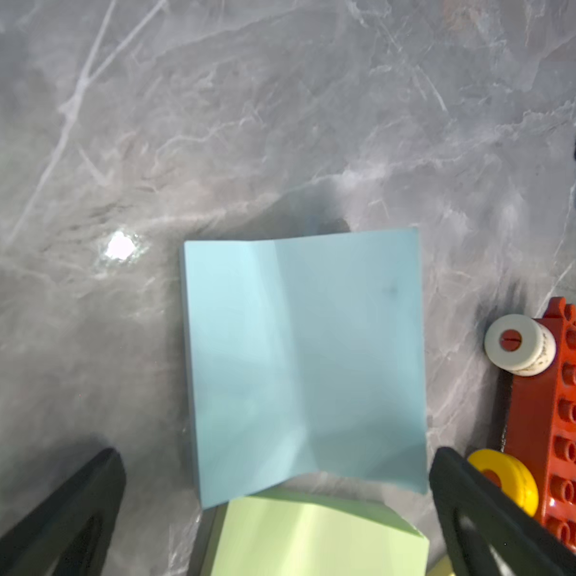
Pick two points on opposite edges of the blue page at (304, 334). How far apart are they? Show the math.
Physical size ≈ 7.9 cm
Edge pixels: (299, 238), (312, 471)
Apparent size = √((312 − 299)² + (471 − 238)²) = 233 px
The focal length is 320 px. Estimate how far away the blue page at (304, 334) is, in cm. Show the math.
Distance = focal length × physical size / apparent size = 320 × 7.9 / 233 = 10.8 cm
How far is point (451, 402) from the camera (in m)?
0.162
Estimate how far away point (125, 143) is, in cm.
10.6
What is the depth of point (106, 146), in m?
0.104
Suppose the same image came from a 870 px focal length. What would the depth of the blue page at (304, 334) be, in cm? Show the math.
Distance = focal length × physical size / apparent size = 870 × 7.9 / 233 = 29.5 cm
